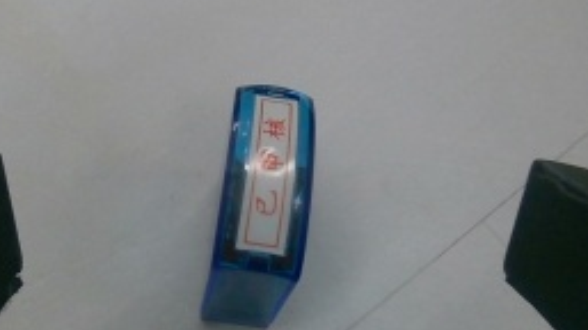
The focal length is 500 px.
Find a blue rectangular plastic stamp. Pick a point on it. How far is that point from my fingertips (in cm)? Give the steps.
Where the fingertips would meet: at (250, 198), depth ≈ 10.8 cm
Blue rectangular plastic stamp: at (266, 186), depth ≈ 10.4 cm
Forward = object depth - fingertip depth = 10.4 - 10.8 = -0.4 cm
Right of the fingertips ≈ 0.3 cm
Down from the fingertips ≈ -0.2 cm
Distance = √(forward² + right² + down²) = √((-0.4)² + 0.3² + (-0.2)²) = 0.5 cm
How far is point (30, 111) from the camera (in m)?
0.174
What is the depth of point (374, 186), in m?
0.171
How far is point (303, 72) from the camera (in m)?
0.188
